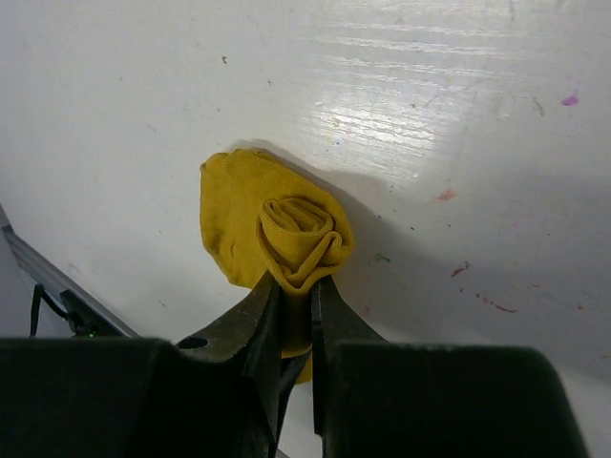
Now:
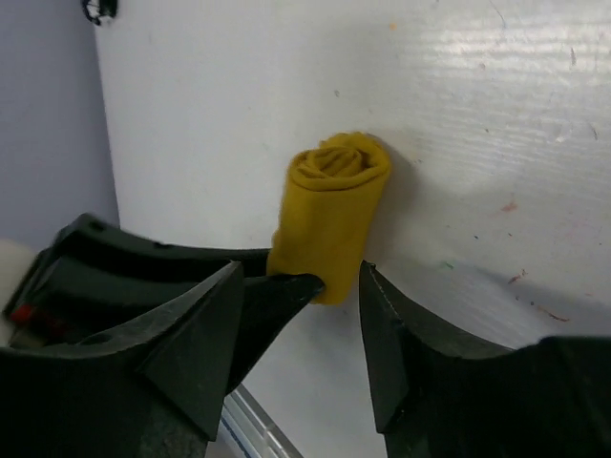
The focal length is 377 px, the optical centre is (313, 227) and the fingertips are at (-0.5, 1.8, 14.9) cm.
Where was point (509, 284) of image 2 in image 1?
[452, 277]
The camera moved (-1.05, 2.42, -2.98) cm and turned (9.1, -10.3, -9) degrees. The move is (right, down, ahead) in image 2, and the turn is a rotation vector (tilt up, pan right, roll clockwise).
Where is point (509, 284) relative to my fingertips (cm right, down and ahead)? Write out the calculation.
Match in image 1: (452, 277)
Lens distortion: small
With the camera's turn undone = (452, 277) rotated by (-9.1, 10.3, 9) degrees = (527, 377)
Shift in y = 377 - 284 = 93 px
Pixels from centre = 377 - 227 = 150 px
Depth = (focal length * move down - pixels from centre * move ahead) / shift = (377 * 2.42 - 150 * (-2.98)) / 93 = (912.34 - (-447)) / 93 = 1359.34 / 93 = 14.6 cm
Right of the camera = (x - centre x) * depth / focal length = (509 - 313) * 14.6 / 377 = 7.6 cm
Down from the camera = (y - centre y) * depth / focal length = (284 - 227) * 14.6 / 377 = 2.2 cm
Offset = (right, down, depth) - fingertips = (7.6, 2.2, 14.6) - (-0.5, 1.8, 14.9) = (8.1, 0.4, -0.3) cm
If I closed now, would that point be between the fingertips? no
